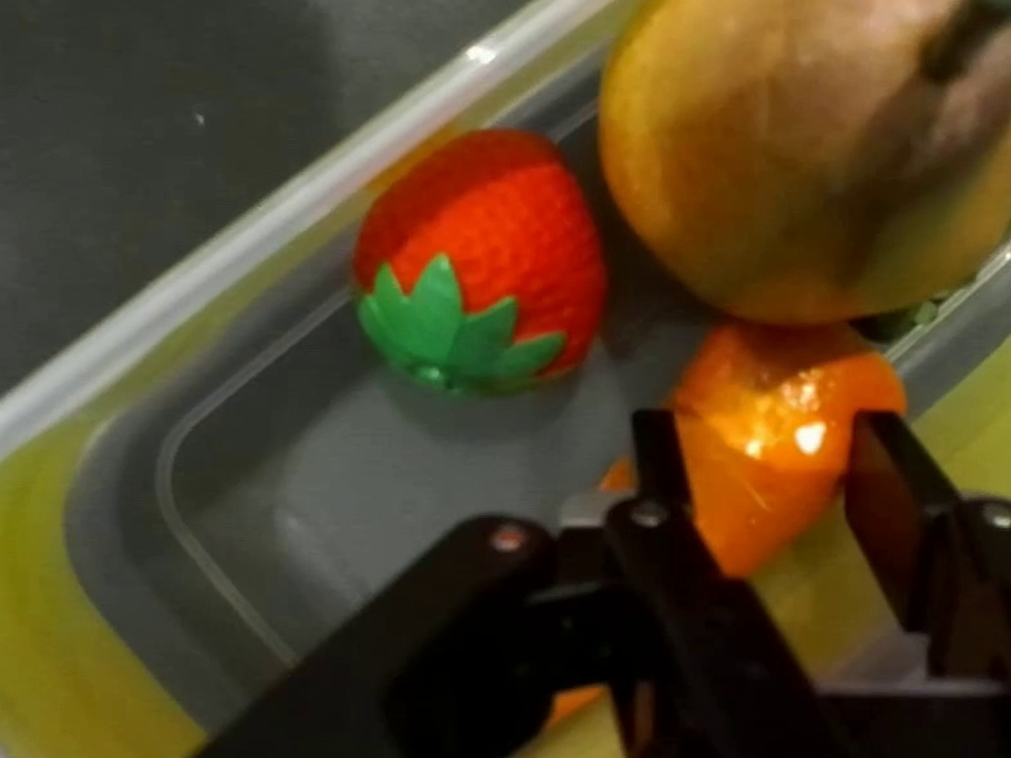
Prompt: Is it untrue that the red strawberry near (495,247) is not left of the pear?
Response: yes

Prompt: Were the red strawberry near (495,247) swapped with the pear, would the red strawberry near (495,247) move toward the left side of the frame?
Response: no

